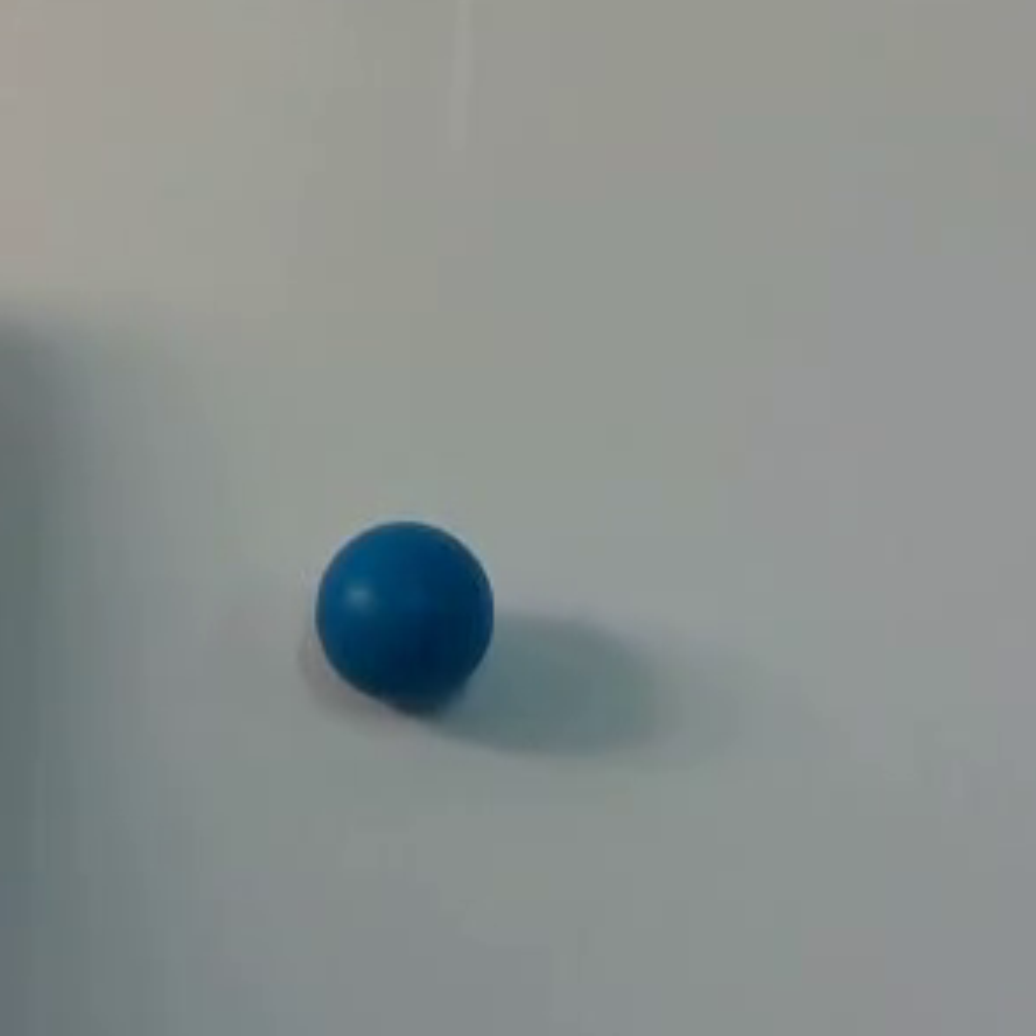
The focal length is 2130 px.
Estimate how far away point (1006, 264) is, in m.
0.65
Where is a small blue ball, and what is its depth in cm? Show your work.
Pixel: (404, 607)
Opposite edges: (404, 523), (404, 708)
Size in the image = 708 − 523 = 185 px
Physical size ≈ 4.5 cm
Depth = focal length × physical size ÷ size in the image = 2130 × 4.5 ÷ 185 = 51.8 cm
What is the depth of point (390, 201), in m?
0.65
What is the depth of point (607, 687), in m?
0.53
